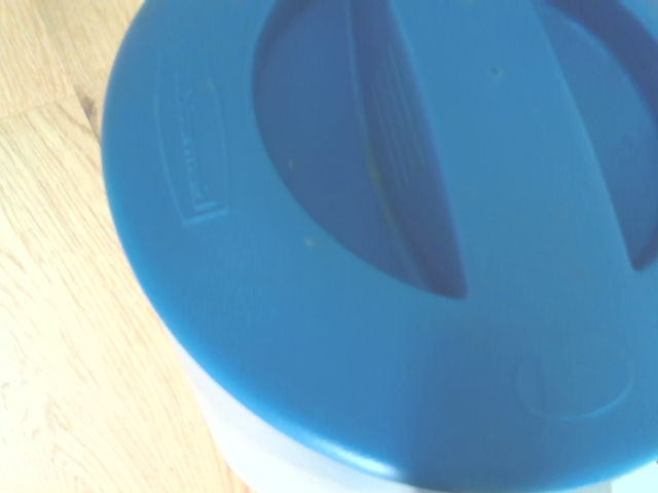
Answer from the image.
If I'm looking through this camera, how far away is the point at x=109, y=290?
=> ~35.2 cm
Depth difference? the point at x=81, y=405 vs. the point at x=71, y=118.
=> ~7.6 cm
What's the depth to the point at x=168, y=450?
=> ~41.1 cm
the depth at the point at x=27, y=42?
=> ~28.1 cm
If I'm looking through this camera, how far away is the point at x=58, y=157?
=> ~31.2 cm
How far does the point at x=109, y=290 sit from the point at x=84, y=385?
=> ~6.5 cm
